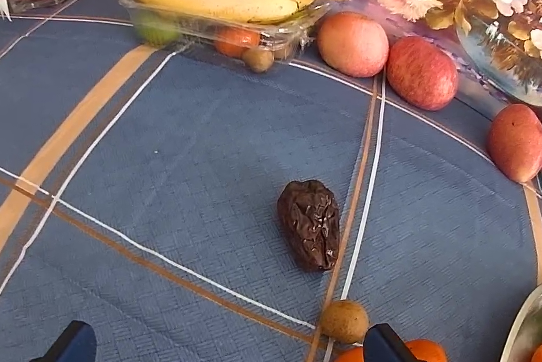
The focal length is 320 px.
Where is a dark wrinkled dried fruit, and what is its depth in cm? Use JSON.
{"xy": [306, 207], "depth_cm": 17.9}
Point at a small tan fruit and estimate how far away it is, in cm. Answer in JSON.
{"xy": [345, 320], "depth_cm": 15.8}
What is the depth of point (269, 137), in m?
0.23
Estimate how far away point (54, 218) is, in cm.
19.5
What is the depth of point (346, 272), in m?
0.19
